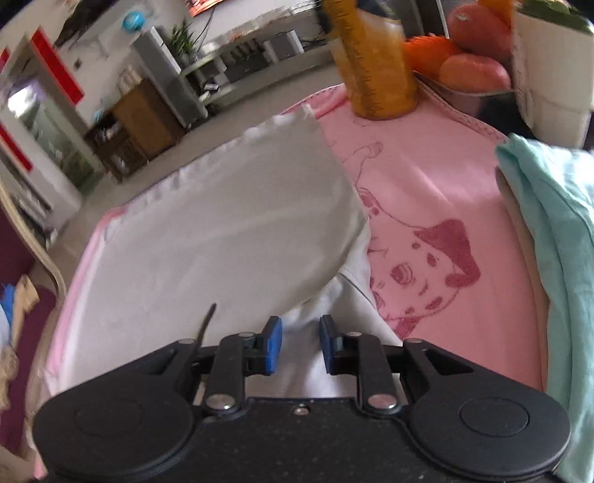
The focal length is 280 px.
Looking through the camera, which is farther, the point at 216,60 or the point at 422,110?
the point at 216,60

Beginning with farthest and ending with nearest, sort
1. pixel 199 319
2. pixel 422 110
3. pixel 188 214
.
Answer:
pixel 188 214
pixel 422 110
pixel 199 319

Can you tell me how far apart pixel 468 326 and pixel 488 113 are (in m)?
0.22

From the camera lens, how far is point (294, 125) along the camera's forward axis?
0.33 m

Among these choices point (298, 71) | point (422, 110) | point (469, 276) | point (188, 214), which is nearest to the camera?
point (469, 276)

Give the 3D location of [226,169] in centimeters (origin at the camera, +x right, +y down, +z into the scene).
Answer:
(-9.9, -11.5, 34.0)

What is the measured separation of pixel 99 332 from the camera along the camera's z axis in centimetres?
25.7

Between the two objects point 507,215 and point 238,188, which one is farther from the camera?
point 238,188

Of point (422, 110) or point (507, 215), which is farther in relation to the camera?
point (422, 110)

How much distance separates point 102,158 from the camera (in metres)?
1.85

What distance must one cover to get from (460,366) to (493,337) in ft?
0.25

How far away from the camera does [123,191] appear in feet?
6.14

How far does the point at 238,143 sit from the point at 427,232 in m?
0.29

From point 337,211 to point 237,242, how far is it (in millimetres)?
93

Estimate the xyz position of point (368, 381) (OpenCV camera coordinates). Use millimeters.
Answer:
(17, 31, 64)

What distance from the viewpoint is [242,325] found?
18.7 centimetres

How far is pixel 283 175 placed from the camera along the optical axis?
0.921 ft

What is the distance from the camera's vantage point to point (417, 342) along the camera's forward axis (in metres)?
0.09

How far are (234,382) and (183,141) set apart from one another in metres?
2.22

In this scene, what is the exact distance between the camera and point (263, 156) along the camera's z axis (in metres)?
0.32

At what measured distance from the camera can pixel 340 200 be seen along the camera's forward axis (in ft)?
0.73

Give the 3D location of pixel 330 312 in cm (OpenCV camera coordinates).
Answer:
(1.5, 3.1, 15.6)

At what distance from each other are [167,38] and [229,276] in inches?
88.66
